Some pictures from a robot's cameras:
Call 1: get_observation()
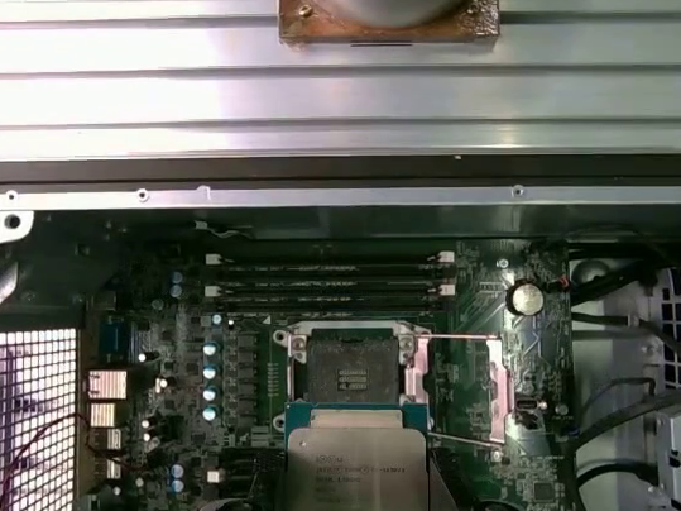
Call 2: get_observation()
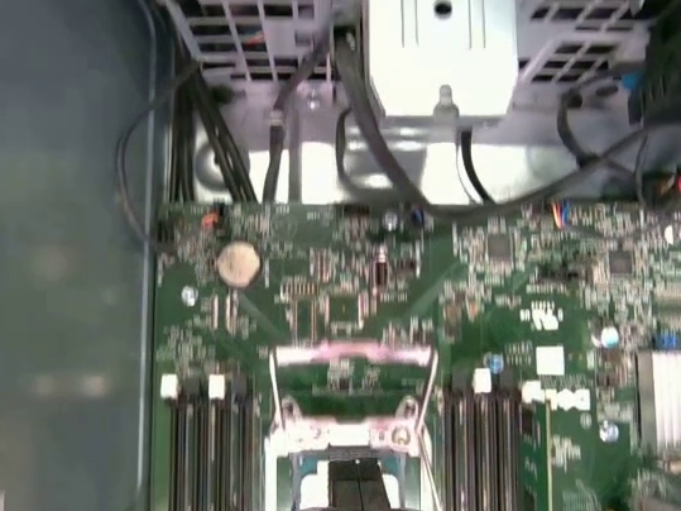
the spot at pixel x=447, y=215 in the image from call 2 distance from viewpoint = 9 inches.
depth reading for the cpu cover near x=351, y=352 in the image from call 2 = 9 inches.
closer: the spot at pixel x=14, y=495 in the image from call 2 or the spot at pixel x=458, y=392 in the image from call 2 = The spot at pixel x=14, y=495 in the image from call 2.
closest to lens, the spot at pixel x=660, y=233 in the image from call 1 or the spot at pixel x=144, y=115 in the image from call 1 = The spot at pixel x=660, y=233 in the image from call 1.
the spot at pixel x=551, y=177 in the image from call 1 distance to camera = 7 inches.
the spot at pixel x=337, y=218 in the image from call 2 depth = 9 inches.
